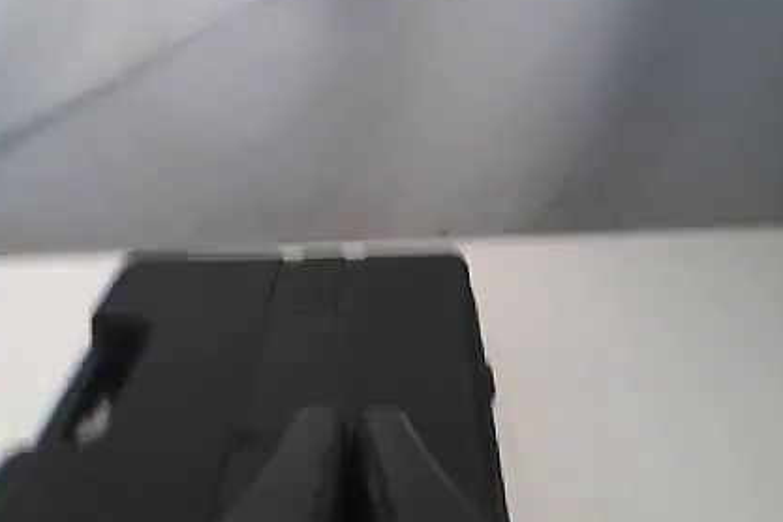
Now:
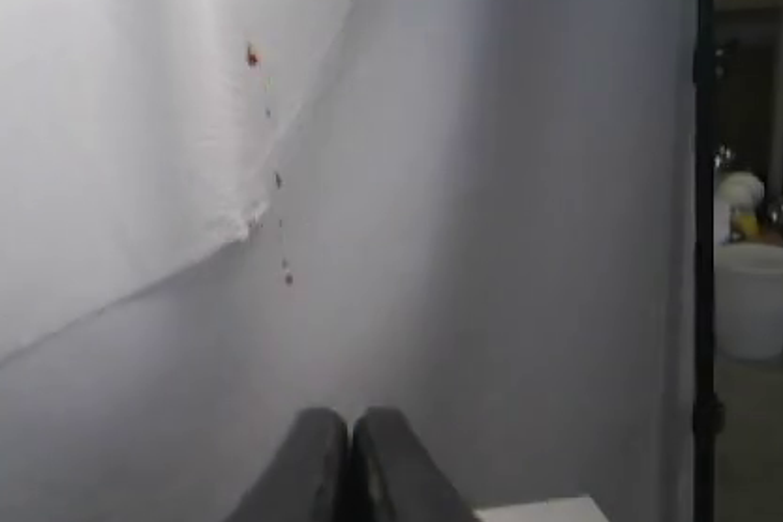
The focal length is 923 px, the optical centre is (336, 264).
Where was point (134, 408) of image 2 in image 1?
[288, 116]
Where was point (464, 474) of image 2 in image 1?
hidden
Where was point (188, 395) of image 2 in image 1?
[345, 105]
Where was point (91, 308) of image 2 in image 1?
out of view
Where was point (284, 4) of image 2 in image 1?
out of view
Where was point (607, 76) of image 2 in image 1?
out of view
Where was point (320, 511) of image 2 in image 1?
on the gripper
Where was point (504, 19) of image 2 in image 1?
out of view
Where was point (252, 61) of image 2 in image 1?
out of view
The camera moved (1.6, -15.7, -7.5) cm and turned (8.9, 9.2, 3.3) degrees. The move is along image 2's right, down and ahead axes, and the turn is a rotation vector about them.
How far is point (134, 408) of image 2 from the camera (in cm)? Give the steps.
Match in image 1: (288, 116)
Lens distortion: small
Without the rotation = (288, 116) rotated by (-8.9, -9.2, -3.3) degrees = (134, 267)
Parallax in y = 267 - 408 = -141 px
Pixels from centre = 267 - 264 = 3 px
Depth = (focal length * move down - pixels from centre * move ahead) / parallax = (923 * (-15.7) - 3 * (-7.5)) / (-141) = (-14491.1 - (-22.5)) / (-141) = -14468.6 / (-141) = 102.6 cm
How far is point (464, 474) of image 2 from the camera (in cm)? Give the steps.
Match in image 1: hidden, so can't triangulate
Estimated depth: about 112.8 cm
